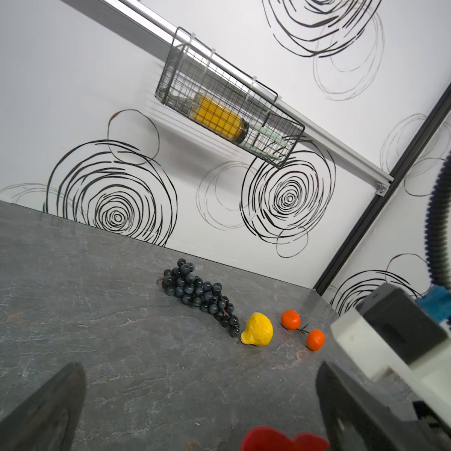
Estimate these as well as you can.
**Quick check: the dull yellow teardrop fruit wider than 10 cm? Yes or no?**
No

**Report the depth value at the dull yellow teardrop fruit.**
46.3 cm

